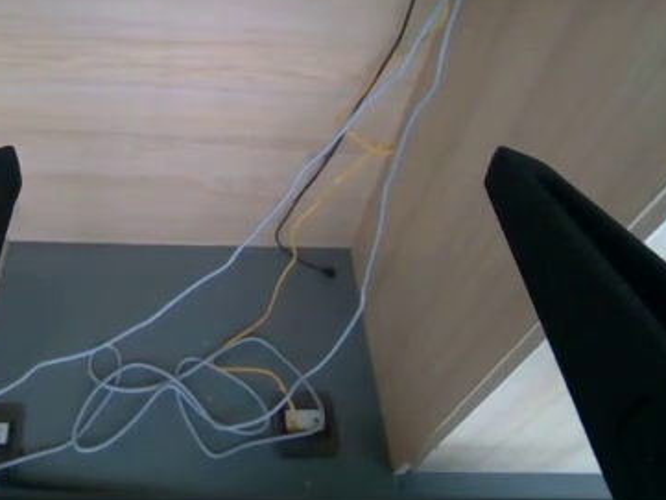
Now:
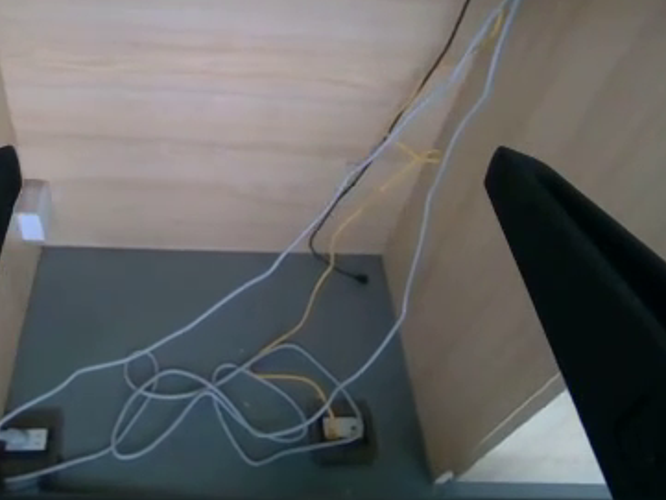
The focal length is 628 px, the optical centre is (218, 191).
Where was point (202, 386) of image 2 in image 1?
[164, 379]
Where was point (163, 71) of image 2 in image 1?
[117, 64]
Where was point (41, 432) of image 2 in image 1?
[2, 426]
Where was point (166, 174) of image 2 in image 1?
[128, 168]
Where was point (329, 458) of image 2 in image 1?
[291, 450]
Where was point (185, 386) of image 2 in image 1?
[148, 379]
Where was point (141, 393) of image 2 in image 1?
[103, 387]
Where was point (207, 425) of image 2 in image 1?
[169, 418]
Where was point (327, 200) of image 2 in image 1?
[290, 193]
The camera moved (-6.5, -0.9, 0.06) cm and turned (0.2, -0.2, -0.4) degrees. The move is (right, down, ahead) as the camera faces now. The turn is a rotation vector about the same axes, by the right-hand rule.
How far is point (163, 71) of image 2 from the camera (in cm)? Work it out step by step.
Same point in image 1: (117, 64)
Lens distortion: small
With the camera's turn undone = (117, 64) rotated by (-0.2, 0.2, 0.4) degrees = (120, 66)
Disparity in x = 120 - 163 = -43 px
Pixels from centre = 120 - 218 = -98 px
Depth = (focal length * move right - pixels from centre * move ahead) / disparity = (628 * (-6.5) - (-98) * 0.06) / (-43) = (-4082 - (-5.88)) / (-43) = -4076.12 / (-43) = 94.8 cm
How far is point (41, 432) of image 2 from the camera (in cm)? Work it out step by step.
Same point in image 1: (2, 426)
Lens distortion: small
With the camera's turn undone = (2, 426) rotated by (-0.2, 0.2, 0.4) degrees = (3, 427)
Disparity in x = 3 - 41 = -38 px
Pixels from centre = 3 - 218 = -215 px
Depth = (focal length * move right - pixels from centre * move ahead) / disparity = (628 * (-6.5) - (-215) * 0.06) / (-38) = (-4082 - (-12.9)) / (-38) = -4069.1 / (-38) = 107.1 cm
